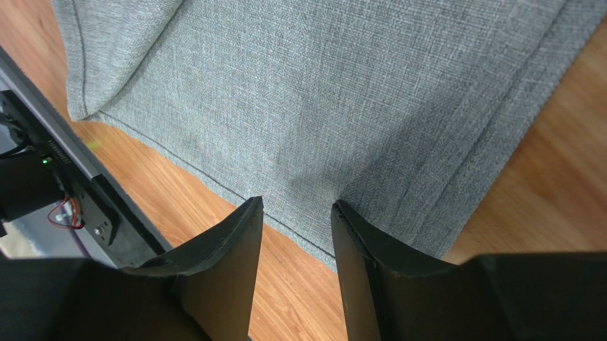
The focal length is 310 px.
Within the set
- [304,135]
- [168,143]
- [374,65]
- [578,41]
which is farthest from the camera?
[168,143]

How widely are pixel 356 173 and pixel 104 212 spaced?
0.292 m

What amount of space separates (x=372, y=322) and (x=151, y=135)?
7.95 inches

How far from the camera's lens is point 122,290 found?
0.041 metres

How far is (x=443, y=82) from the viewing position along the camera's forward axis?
0.105 meters

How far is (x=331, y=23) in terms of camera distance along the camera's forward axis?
0.118m

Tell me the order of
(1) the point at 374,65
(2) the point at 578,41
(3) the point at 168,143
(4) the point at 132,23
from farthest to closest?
1. (3) the point at 168,143
2. (4) the point at 132,23
3. (1) the point at 374,65
4. (2) the point at 578,41

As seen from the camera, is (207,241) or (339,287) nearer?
(207,241)

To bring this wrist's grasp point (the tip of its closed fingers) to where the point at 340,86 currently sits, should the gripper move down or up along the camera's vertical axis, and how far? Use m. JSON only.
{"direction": "up", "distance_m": 0.052}

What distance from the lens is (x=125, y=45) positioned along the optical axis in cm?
18.4

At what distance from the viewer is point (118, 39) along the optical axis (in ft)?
0.616

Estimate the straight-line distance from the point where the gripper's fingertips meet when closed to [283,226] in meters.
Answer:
0.036

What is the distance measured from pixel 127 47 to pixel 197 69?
2.18 inches

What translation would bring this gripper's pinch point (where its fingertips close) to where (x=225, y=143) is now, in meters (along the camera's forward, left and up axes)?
(0.030, 0.043, 0.033)

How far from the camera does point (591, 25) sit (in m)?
0.080

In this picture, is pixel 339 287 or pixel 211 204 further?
pixel 211 204

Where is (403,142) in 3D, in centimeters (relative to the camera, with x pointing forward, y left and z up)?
(12.3, -4.2, 1.1)

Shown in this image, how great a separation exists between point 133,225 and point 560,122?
0.339 m

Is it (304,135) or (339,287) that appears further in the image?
(339,287)

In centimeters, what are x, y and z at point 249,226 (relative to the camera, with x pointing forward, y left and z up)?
(11.2, 1.8, -2.1)

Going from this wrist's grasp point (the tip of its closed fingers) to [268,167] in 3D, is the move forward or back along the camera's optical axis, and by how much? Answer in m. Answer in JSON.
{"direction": "forward", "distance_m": 0.019}

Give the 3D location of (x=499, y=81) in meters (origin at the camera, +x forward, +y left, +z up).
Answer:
(0.096, -0.063, 0.028)

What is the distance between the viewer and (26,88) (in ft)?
1.087

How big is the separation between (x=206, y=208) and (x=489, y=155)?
0.180 m

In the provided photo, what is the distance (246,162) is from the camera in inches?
6.94

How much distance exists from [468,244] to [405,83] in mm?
70

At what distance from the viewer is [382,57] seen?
11.2 cm
